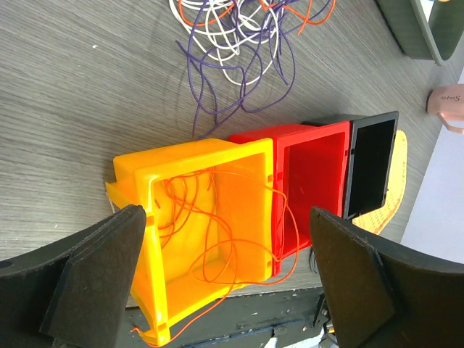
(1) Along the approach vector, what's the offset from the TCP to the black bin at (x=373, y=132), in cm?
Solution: 21.7 centimeters
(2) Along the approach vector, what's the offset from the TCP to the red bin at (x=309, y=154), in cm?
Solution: 16.0 centimeters
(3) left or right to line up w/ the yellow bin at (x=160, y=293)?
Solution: Left
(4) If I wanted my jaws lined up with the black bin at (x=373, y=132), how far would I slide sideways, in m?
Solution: Right by 0.202 meters
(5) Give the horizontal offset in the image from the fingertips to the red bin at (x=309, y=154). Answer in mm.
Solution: Right by 99 millimeters
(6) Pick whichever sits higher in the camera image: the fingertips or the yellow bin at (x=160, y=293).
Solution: The fingertips
